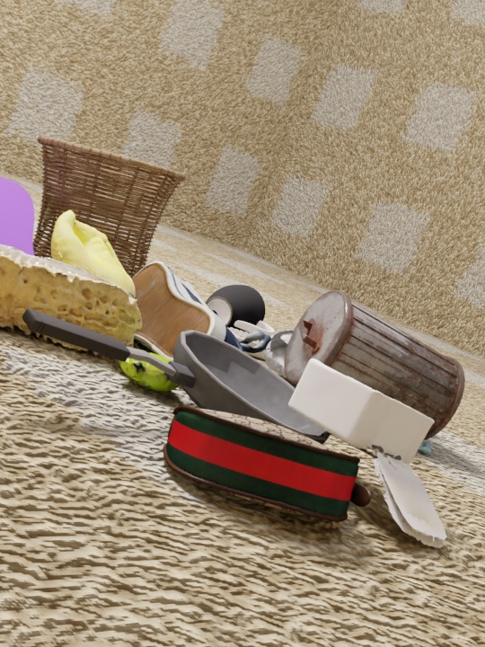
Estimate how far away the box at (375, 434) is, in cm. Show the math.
Edges: (300, 376), (446, 537)
True size ≈ 19.5 cm
Size in pixels = √((446 − 300)² + (537 − 376)²) = 217 px
Focal length ≈ 820 px
Distance from the camera = focal length × true size ÷ size in pixels = 820 × 19.5 ÷ 217 = 73.7 cm
